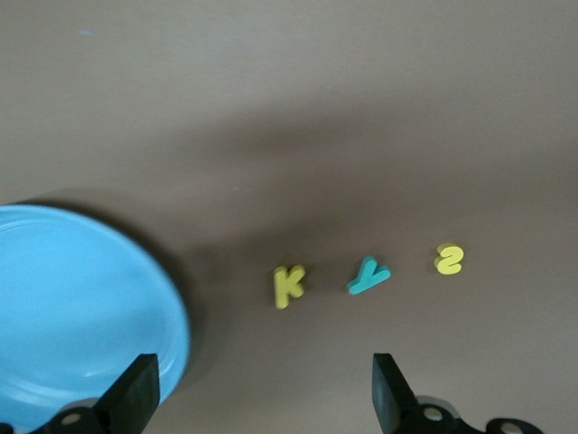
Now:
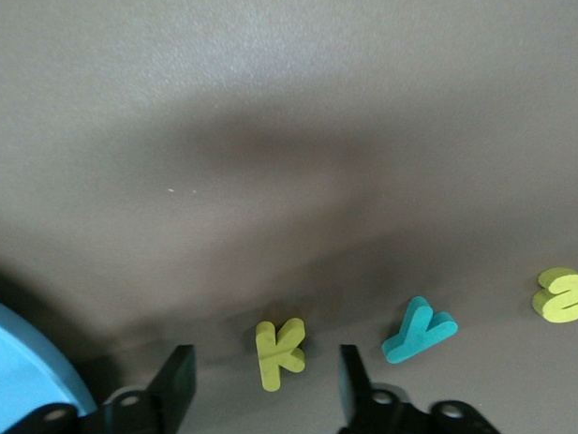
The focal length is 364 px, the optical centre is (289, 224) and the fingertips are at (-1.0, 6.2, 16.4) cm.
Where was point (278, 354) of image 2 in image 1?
[286, 285]
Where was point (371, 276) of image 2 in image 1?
[343, 242]
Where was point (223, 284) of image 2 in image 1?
[256, 238]
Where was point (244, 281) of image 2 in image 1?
[270, 241]
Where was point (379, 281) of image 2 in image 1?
[347, 245]
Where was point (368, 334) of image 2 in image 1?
[339, 276]
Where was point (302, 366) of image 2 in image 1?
[301, 293]
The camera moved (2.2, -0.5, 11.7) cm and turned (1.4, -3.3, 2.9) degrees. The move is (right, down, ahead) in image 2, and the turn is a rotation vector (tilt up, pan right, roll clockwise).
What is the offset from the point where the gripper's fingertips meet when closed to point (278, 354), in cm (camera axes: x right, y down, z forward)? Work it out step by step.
Match in image 1: (286, 285)
Lens distortion: small
Corrected for the turn = (286, 285) rotated by (-1.4, 3.3, -2.9) degrees = (310, 294)
Disparity in y = 294 - 354 = -60 px
Pixels from centre = 294 - 224 = 70 px
Depth = (focal length * move down - pixels from centre * move ahead) / disparity = (364 * (-0.5) - 70 * 11.7) / (-60) = (-182 - 819) / (-60) = -1001 / (-60) = 16.7 cm
Right of the camera = (x - centre x) * depth / focal length = (278 - 289) * 16.7 / 364 = -0.5 cm
Down from the camera = (y - centre y) * depth / focal length = (354 - 224) * 16.7 / 364 = 6.0 cm
From the fingertips = (right, down, depth) - fingertips = (-0.5, 6.0, 16.7) - (-1.0, 6.2, 16.4) = (0.5, -0.2, 0.3) cm
Would the fingertips close on that exact spot? yes
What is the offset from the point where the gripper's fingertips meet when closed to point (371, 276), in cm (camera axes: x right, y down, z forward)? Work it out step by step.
Match in image 1: (343, 242)
Lens distortion: small
Corrected for the turn = (343, 242) rotated by (-1.4, 3.3, -2.9) degrees = (366, 248)
Disparity in y = 248 - 276 = -28 px
Pixels from centre = 248 - 224 = 24 px
Depth = (focal length * move down - pixels from centre * move ahead) / disparity = (364 * (-0.5) - 24 * 11.7) / (-28) = (-182 - 280.8) / (-28) = -462.8 / (-28) = 16.5 cm
Right of the camera = (x - centre x) * depth / focal length = (371 - 289) * 16.5 / 364 = 3.7 cm
Down from the camera = (y - centre y) * depth / focal length = (276 - 224) * 16.5 / 364 = 2.4 cm
From the fingertips = (right, down, depth) - fingertips = (3.7, 2.4, 16.5) - (-1.0, 6.2, 16.4) = (4.7, -3.8, 0.1) cm
Would the fingertips close on that exact spot? no
